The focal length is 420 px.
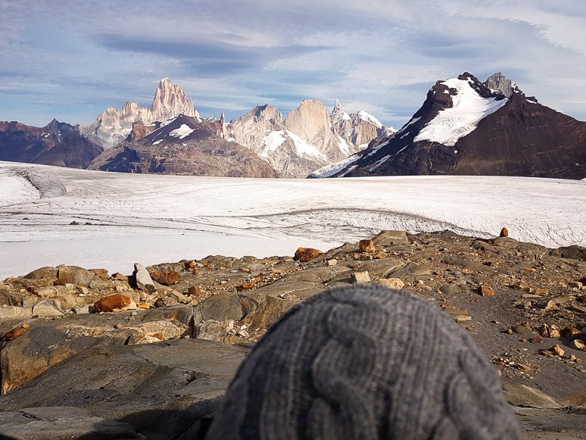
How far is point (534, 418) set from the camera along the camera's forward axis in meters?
3.88

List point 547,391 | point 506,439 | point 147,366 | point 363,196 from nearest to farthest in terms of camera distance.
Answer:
point 506,439 → point 147,366 → point 547,391 → point 363,196

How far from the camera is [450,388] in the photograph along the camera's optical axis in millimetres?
1495

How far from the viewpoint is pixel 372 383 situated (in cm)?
149

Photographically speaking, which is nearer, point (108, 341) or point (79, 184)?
point (108, 341)

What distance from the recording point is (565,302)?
8.59 metres

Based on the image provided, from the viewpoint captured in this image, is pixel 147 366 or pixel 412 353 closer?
pixel 412 353

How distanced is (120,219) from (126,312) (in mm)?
15724

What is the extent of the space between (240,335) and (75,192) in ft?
88.5

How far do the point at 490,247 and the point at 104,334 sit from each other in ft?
37.0

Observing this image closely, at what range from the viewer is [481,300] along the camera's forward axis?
9.11 meters

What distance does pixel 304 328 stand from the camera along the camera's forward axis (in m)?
1.64

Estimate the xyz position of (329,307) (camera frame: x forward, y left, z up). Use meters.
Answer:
(1.70, -0.15, -0.36)

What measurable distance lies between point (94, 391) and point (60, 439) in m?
1.55

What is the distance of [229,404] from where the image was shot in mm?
1611

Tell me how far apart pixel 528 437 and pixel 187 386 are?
3041 millimetres

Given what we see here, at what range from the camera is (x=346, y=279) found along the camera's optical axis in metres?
10.1

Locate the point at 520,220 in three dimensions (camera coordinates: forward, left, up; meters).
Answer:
(22.66, -12.29, 0.00)

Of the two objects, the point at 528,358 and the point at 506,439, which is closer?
the point at 506,439

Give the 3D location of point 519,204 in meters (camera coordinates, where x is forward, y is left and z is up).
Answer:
(25.72, -13.91, 0.92)

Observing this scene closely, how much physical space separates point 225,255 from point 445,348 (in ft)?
45.2

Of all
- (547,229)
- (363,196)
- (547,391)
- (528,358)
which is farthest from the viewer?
(363,196)

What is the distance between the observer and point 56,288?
360 inches
